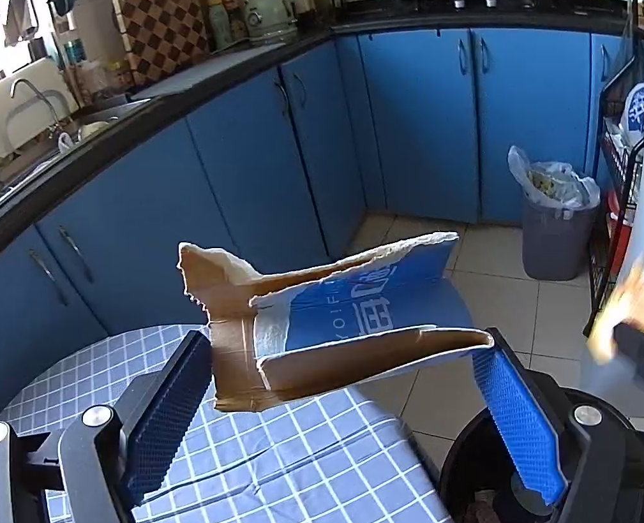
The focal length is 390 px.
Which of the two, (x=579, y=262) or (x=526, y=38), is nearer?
(x=526, y=38)

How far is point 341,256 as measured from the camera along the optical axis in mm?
1446

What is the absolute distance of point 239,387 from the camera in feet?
0.354

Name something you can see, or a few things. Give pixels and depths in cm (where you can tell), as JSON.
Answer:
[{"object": "blue checked cloth", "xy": [279, 516], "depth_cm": 26.6}, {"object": "wrapper", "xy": [630, 307]}]

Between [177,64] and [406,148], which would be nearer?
[177,64]

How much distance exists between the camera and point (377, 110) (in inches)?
50.94

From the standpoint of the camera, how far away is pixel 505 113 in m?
1.092

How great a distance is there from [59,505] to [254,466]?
0.229 metres

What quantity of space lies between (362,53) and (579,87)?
0.716 m

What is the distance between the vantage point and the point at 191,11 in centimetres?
106.7

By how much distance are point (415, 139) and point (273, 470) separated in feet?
4.023

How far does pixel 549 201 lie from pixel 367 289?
3.521ft

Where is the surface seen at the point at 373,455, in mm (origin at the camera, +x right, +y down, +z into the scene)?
(40, 159, 294)

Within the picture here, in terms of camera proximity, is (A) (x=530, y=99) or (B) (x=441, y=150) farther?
(B) (x=441, y=150)

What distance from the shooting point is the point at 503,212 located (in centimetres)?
133.1

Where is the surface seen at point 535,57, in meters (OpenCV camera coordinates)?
(0.633, -0.602, 0.932)

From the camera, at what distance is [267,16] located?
125.7 centimetres

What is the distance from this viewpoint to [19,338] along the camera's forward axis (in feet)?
1.580
